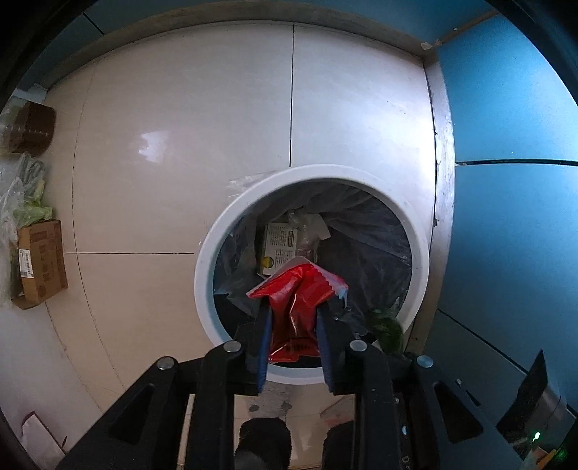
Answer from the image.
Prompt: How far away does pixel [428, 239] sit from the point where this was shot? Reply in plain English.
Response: From the lens, pixel [428, 239] is about 51.4 centimetres away.

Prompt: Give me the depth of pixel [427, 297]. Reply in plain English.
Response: Pixel [427, 297] has a depth from the camera of 48.3 centimetres.

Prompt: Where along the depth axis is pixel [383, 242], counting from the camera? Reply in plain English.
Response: The z-distance from the camera to pixel [383, 242] is 26.7 centimetres.

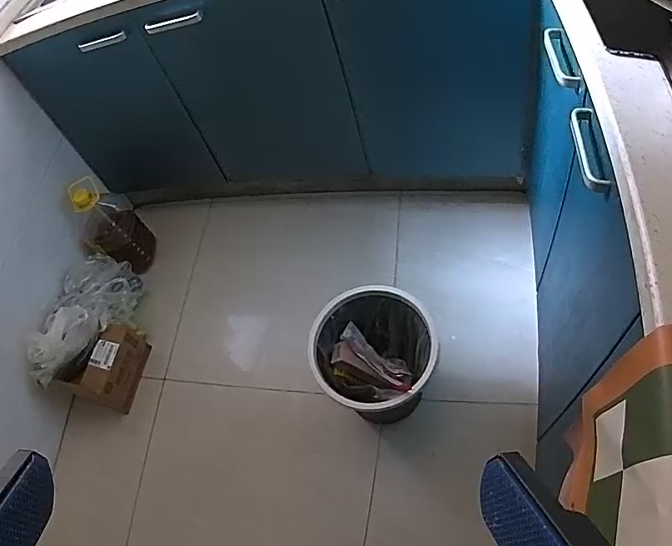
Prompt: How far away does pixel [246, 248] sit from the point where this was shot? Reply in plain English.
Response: From the lens, pixel [246, 248] is about 146.8 centimetres away.

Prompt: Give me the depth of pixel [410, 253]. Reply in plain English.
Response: Pixel [410, 253] has a depth from the camera of 135.6 centimetres.

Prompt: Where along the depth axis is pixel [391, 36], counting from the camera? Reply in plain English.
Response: The z-distance from the camera to pixel [391, 36] is 96.1 centimetres.

